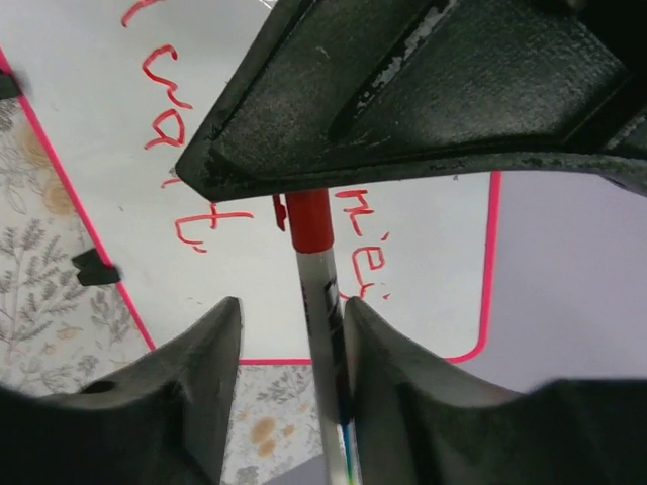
Estimate the depth separation of pixel (244, 370) relative to pixel (372, 175). Tell me briefly.
Roughly 41.7 centimetres.
Depth to pixel (292, 37), please. Tell me briefly.
Close to 8.6 centimetres.
distance camera pixel (516, 248)
Tell me briefly.
Estimated at 69.0 centimetres.
How far apart are pixel (516, 248) and pixel (372, 175) in real space, point to point? Tell me briefly.
It comes to 65.9 centimetres.
Which one is closer up, pixel (319, 353) or pixel (505, 430)? Tell me briefly.
That would be pixel (505, 430).
